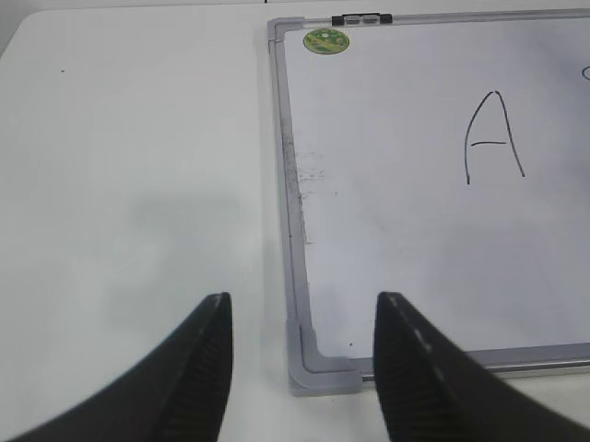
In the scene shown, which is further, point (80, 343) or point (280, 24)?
point (280, 24)

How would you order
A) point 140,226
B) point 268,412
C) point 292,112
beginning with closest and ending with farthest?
point 268,412 < point 140,226 < point 292,112

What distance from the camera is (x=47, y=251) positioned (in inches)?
14.33

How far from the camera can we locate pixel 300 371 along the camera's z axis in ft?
0.962

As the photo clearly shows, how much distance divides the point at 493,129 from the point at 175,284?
0.328 m

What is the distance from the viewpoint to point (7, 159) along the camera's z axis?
1.405 ft

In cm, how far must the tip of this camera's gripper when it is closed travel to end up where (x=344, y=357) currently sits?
19.6

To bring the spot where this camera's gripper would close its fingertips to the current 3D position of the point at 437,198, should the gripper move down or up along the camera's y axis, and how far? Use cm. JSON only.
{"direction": "up", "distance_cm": 3.8}

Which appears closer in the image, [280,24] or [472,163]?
[472,163]

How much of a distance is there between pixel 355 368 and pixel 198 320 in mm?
222

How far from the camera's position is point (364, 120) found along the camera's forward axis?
45.1cm

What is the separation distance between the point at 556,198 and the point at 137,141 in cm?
38.3

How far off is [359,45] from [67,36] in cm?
35.4

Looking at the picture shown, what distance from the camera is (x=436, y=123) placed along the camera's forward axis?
44.7cm

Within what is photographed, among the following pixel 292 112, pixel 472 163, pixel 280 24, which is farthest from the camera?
pixel 280 24

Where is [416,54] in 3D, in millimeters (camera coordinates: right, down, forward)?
(138, -173, 520)

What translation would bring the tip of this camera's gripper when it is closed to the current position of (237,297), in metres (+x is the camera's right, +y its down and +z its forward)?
(-0.045, 0.037, 0.218)

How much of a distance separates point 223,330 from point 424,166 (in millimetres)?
340

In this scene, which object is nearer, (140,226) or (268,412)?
(268,412)

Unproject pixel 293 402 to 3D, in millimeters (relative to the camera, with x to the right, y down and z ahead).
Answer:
(-1, 126, 292)

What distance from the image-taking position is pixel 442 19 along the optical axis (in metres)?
0.566

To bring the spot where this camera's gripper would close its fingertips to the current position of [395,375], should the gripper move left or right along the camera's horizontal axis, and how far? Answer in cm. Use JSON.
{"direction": "right", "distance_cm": 1.9}

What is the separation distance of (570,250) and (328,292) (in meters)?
0.192

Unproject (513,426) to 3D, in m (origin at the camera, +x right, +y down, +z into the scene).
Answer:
(0.030, 0.031, 0.063)

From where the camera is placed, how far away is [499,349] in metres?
0.305

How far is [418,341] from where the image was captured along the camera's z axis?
9.0 centimetres

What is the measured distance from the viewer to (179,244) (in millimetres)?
369
